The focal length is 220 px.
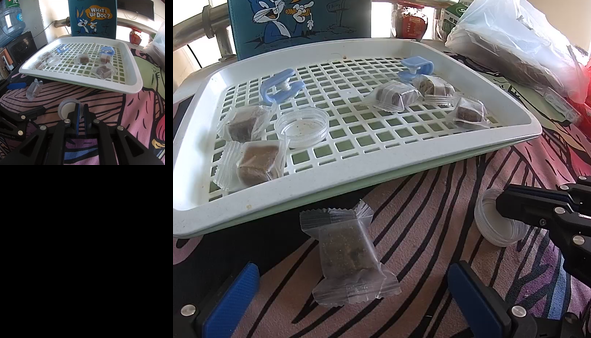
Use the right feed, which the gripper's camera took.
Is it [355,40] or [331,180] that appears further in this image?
[355,40]

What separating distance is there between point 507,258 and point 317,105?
0.195 m

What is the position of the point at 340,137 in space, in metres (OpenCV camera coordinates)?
(-0.030, -0.024, 0.161)

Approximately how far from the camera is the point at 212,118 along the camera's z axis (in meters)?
0.175

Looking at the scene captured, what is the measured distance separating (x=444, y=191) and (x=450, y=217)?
0.022m

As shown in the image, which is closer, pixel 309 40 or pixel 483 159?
pixel 483 159

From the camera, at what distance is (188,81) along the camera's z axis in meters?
0.297

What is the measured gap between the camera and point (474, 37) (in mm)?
367

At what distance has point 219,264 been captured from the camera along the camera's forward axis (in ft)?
0.312

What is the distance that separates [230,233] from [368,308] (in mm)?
94

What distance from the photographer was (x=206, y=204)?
0.082 meters

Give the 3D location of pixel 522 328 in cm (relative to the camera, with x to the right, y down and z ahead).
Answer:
(5.1, 5.1, 5.0)

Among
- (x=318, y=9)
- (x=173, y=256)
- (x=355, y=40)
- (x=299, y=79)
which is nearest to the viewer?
(x=173, y=256)

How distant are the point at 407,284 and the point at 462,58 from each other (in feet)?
1.442

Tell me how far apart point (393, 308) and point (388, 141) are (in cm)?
11.1

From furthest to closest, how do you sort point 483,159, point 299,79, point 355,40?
1. point 355,40
2. point 299,79
3. point 483,159

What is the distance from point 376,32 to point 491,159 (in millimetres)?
492

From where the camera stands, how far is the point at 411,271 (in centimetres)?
11.0

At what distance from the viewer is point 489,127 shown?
168 mm

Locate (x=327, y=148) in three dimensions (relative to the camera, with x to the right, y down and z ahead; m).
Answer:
(-0.037, -0.015, 0.152)

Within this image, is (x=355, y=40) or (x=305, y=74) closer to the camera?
(x=305, y=74)

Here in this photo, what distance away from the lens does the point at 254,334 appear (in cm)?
7.4

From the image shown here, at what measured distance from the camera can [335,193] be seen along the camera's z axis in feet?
0.336
